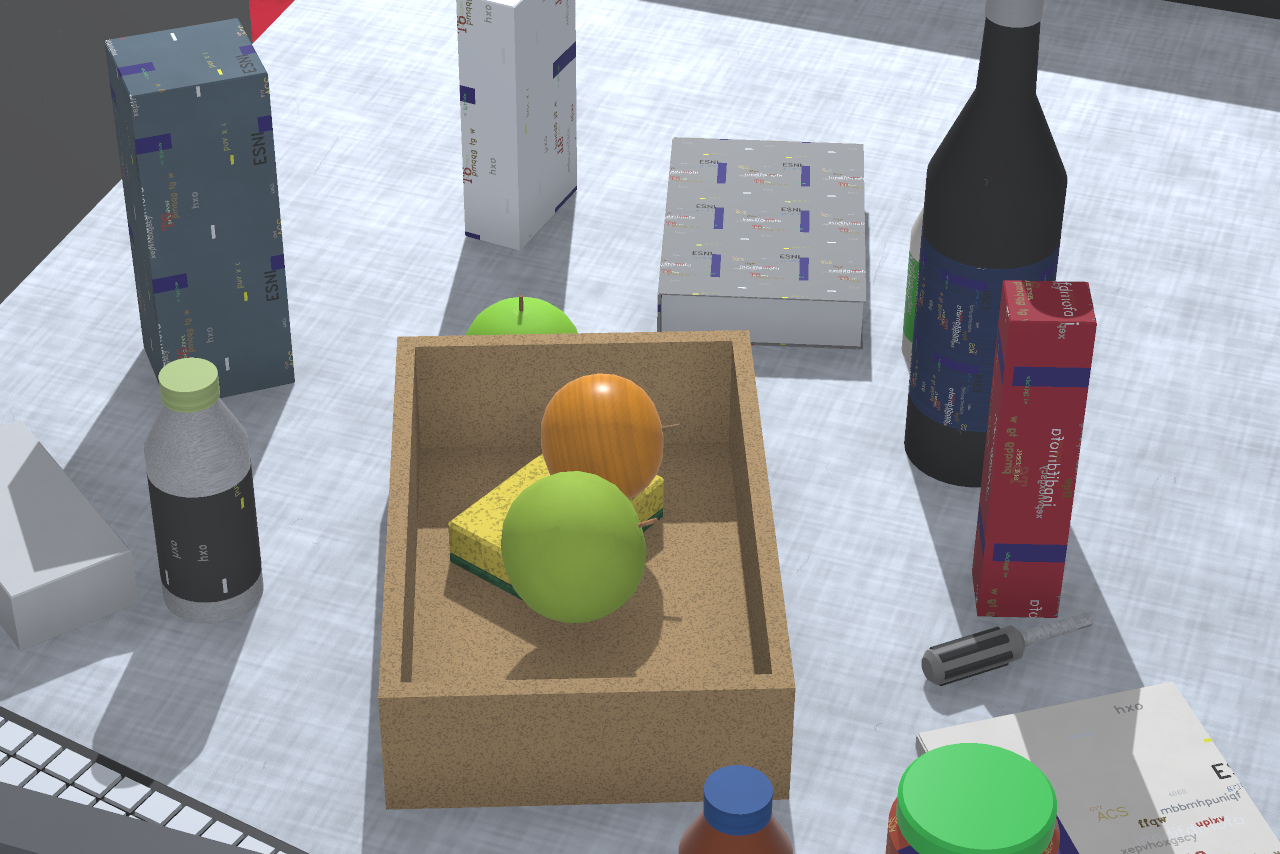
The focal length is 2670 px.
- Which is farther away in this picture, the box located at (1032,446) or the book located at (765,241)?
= book
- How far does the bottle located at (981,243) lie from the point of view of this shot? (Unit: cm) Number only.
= 143
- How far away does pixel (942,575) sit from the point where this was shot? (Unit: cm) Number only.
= 147
